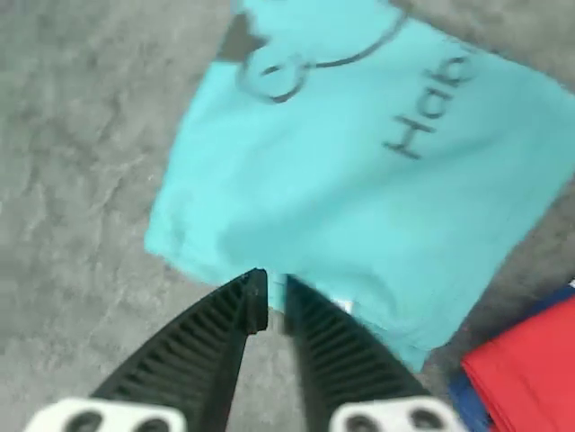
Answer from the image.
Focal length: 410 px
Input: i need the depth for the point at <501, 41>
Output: The depth is 20.1 cm.
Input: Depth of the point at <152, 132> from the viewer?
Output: About 21.4 cm from the camera.
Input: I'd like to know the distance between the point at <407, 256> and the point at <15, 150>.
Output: About 21.2 cm, straight-line.
